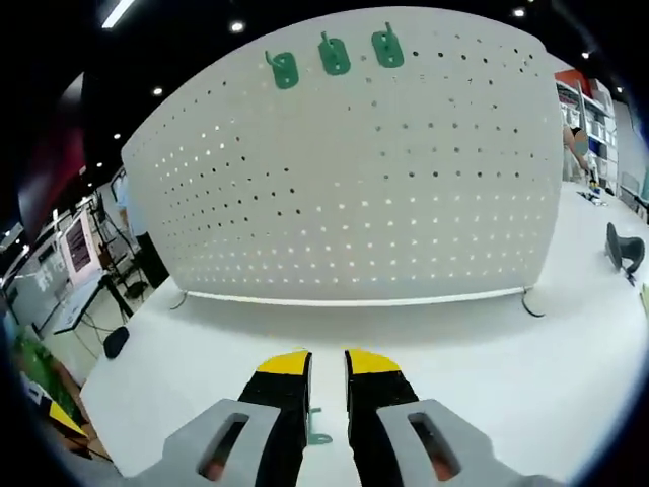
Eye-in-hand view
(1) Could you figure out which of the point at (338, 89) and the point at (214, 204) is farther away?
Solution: point at (214, 204)
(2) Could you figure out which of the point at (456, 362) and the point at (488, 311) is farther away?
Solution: point at (488, 311)
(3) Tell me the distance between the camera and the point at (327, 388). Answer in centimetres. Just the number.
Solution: 20.1
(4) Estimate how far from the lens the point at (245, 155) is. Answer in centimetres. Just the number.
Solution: 21.8
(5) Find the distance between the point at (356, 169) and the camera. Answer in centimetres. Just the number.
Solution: 20.4
